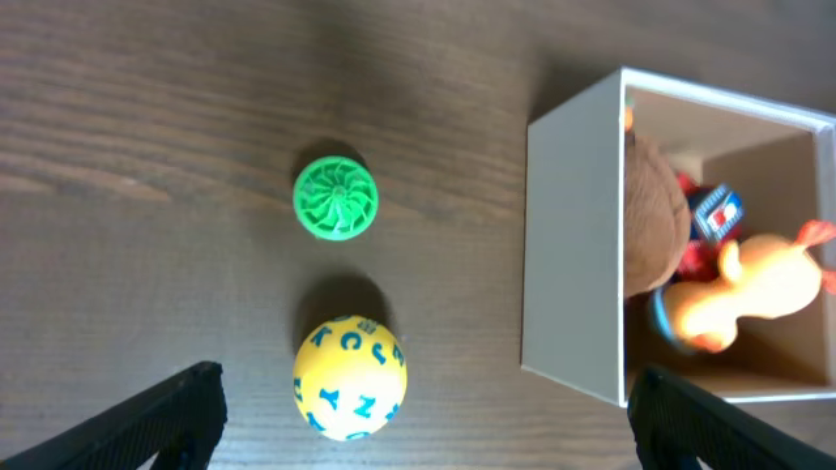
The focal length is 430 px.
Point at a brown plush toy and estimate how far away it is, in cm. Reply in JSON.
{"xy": [657, 213], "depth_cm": 24.9}
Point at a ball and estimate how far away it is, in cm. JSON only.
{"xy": [349, 367], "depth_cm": 21.8}
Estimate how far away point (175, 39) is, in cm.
26.3
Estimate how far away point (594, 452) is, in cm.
32.8
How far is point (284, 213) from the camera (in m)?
0.274
